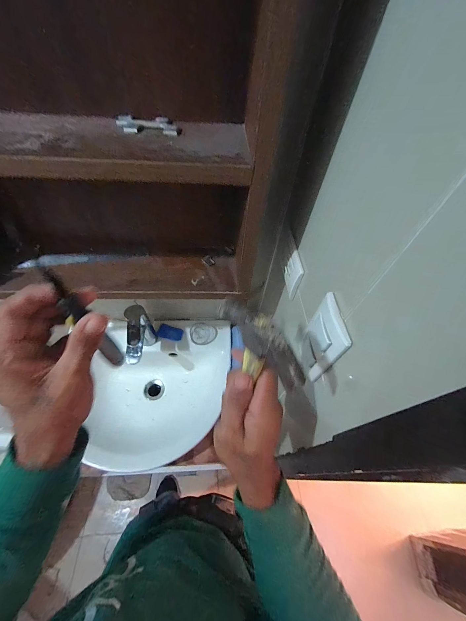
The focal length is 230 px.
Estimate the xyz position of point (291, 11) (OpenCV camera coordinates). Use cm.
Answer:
(6.5, -33.4, 26.2)

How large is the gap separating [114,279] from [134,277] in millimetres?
33

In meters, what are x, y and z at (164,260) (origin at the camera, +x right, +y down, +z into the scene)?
(-0.129, -0.096, 0.444)

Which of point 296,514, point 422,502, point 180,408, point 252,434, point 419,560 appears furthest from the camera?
point 422,502

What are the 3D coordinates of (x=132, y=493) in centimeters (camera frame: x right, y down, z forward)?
(-46.5, 84.1, 107.8)

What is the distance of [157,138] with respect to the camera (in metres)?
0.275

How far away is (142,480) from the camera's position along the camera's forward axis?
1.113 m

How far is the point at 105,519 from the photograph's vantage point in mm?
1046

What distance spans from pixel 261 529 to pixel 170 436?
0.491 metres

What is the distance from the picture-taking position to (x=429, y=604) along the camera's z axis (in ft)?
2.816

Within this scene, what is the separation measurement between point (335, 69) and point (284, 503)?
1.727 ft

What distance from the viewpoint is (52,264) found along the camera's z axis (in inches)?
17.20

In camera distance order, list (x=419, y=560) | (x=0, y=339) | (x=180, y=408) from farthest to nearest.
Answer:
(x=419, y=560) > (x=180, y=408) > (x=0, y=339)

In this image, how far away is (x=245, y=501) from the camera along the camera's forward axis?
266 millimetres

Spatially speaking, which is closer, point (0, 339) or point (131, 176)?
point (0, 339)

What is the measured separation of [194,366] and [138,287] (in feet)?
1.343

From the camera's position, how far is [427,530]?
1.016 metres

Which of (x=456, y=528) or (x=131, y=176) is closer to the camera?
(x=131, y=176)

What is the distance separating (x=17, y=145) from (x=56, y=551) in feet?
4.611

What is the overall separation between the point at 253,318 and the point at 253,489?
19.0cm

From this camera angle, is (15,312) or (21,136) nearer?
(15,312)

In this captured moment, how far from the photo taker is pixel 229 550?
35.3 centimetres

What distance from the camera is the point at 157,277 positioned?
1.402 feet
